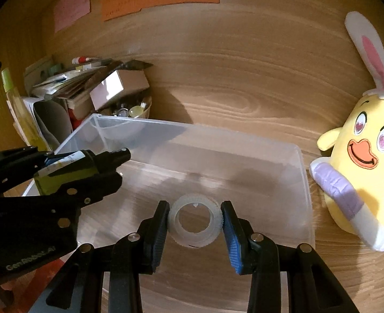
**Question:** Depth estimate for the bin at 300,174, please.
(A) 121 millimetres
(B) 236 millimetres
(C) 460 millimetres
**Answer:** A

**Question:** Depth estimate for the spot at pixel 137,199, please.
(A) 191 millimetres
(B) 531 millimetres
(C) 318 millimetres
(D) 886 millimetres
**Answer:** A

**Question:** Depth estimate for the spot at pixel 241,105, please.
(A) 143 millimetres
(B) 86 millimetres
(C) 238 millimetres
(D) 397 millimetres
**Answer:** C

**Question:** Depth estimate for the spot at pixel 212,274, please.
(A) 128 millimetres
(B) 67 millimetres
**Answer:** A

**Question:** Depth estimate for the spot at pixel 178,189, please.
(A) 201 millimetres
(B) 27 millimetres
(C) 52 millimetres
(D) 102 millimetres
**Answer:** A

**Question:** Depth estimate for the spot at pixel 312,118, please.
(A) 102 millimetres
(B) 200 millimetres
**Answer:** B

